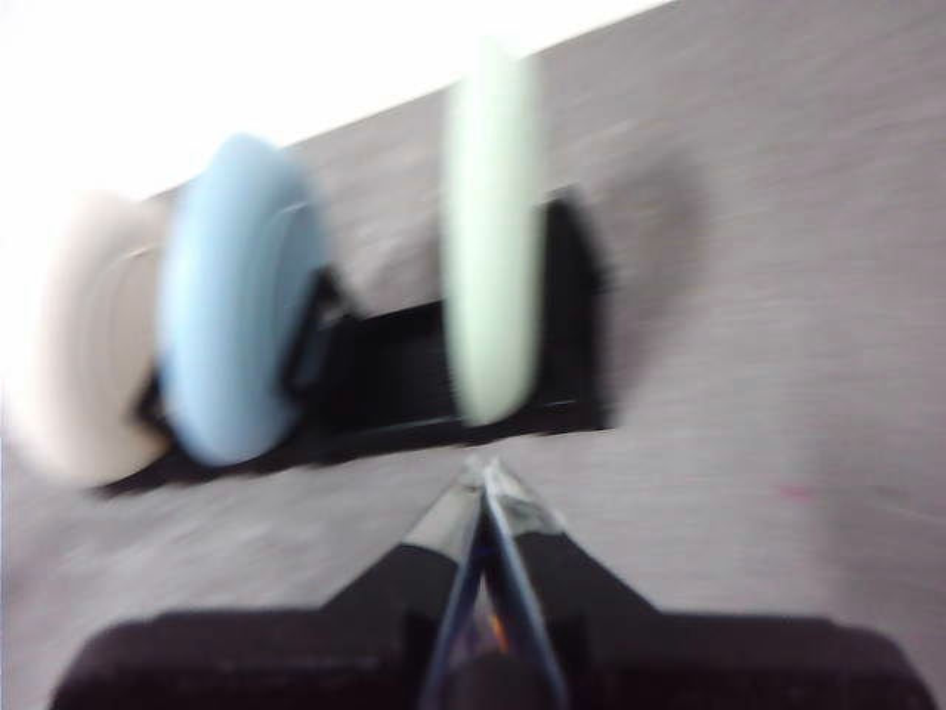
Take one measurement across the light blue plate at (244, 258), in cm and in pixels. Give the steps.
Actual size ~ 17.9 cm
Opposite edges: (209, 464), (265, 143)
Size in pixels = sqrt((265 - 209)**2 + (464 - 143)**2) = 326 px
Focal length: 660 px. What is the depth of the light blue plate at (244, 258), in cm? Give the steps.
Depth = focal length * actual size / size in pixels = 660 * 17.9 / 326 = 36.2 cm
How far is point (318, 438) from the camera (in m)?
0.418
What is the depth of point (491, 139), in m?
0.257
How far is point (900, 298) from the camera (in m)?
0.339
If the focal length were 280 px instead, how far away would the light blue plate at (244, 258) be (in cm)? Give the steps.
Depth = focal length * actual size / size in pixels = 280 * 17.9 / 326 = 15.4 cm
